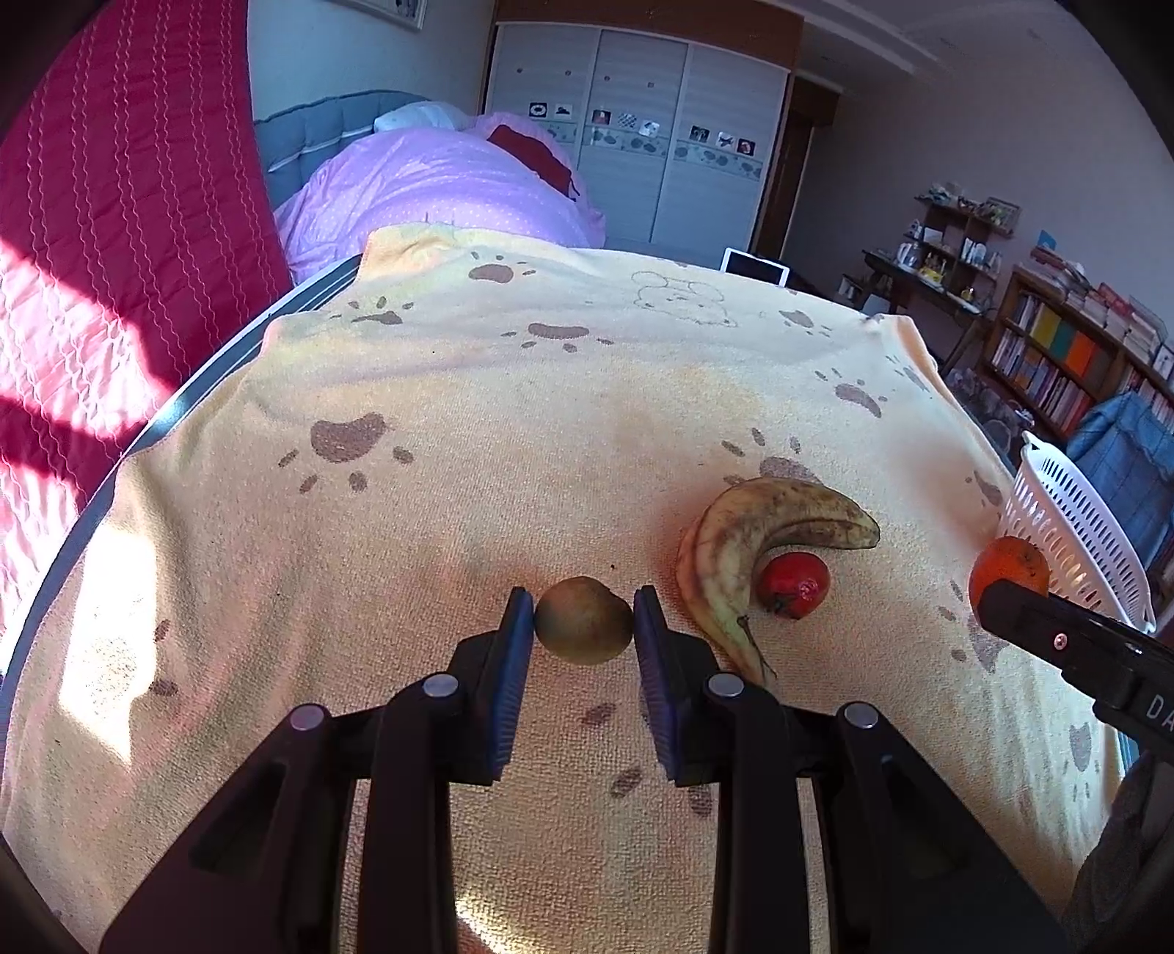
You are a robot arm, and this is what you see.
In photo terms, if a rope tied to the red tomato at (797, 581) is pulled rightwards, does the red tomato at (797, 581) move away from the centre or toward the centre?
Away from the centre
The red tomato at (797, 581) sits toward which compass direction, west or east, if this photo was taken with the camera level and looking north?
East
